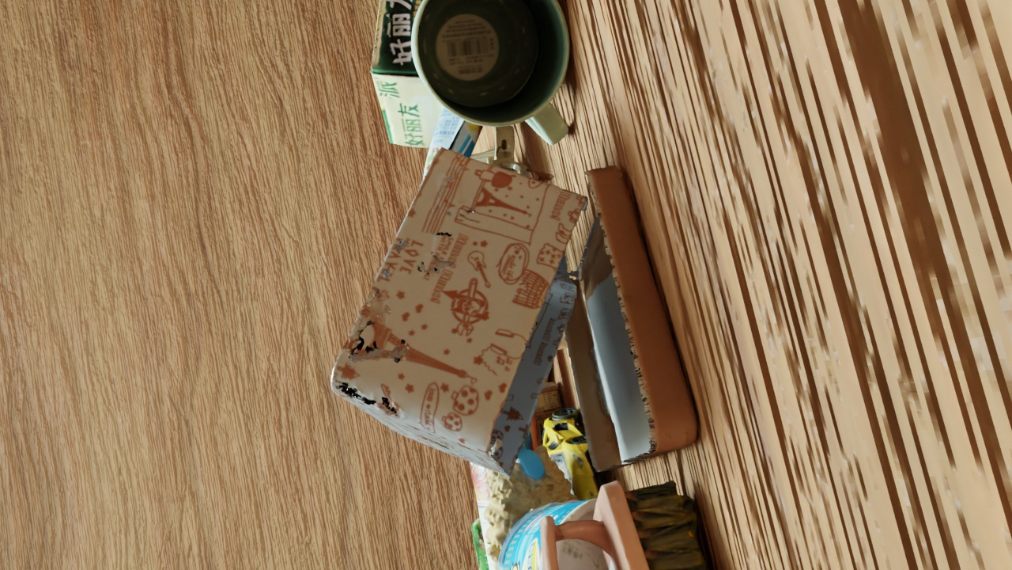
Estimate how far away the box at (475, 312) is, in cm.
39.3
